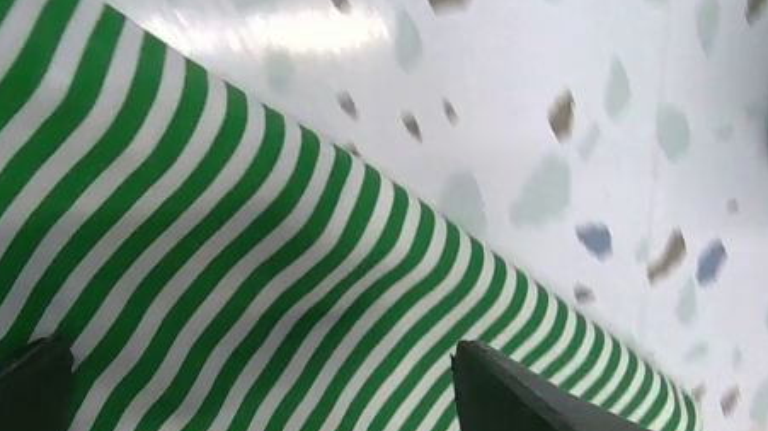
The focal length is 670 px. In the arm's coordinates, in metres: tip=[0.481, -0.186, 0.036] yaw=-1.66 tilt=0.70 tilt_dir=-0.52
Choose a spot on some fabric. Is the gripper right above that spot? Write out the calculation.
Fabric: pixel (7, 171)
Where the gripper would land: (243, 334)
Offset right in the picture ≈ -0.049 m
Offset up in the picture ≈ 0.042 m
Picture right, in the arm's axes = (cos(yaw), sin(yaw)) = (cos(-1.66), sin(-1.66)) = (-0.089, -0.996)
Picture up, in the arm's axes = (-sin(yaw), cos(yaw)) = (0.996, -0.089)
Move = offset right × picture right + offset up × picture up = -0.049 × (-0.089, -0.996) + 0.042 × (0.996, -0.089) = (0.046, 0.045) m
New position = tip + move = (0.481, -0.186) + (0.046, 0.045) = (0.527, -0.141) m
Distance to move = √(0.046² + 0.045²) = 0.064 m
Lined up (within 0.02 m)? 0.064 ≥ 0.02, so no
